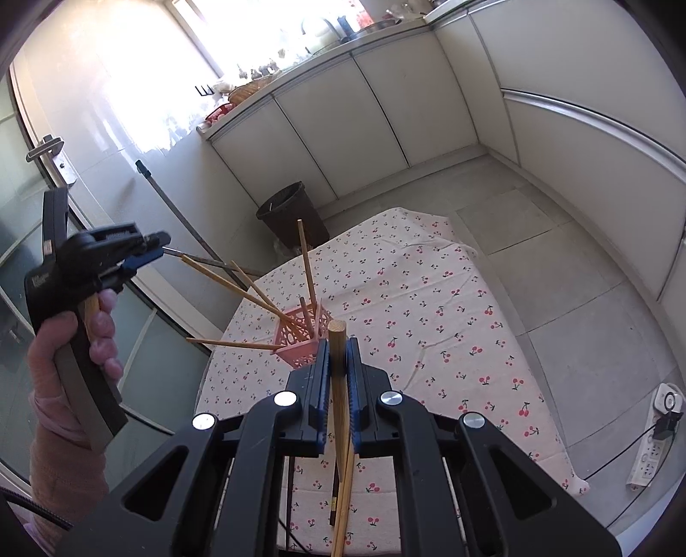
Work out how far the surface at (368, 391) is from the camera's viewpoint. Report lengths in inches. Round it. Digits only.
3
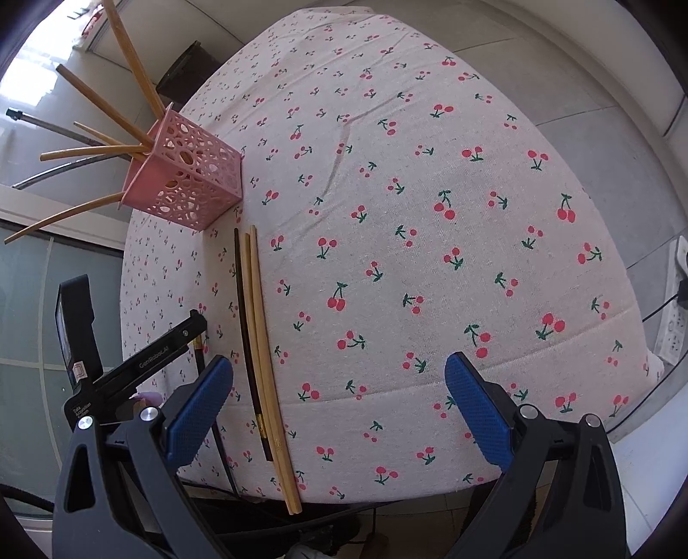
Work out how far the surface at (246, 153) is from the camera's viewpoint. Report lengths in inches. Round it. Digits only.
9
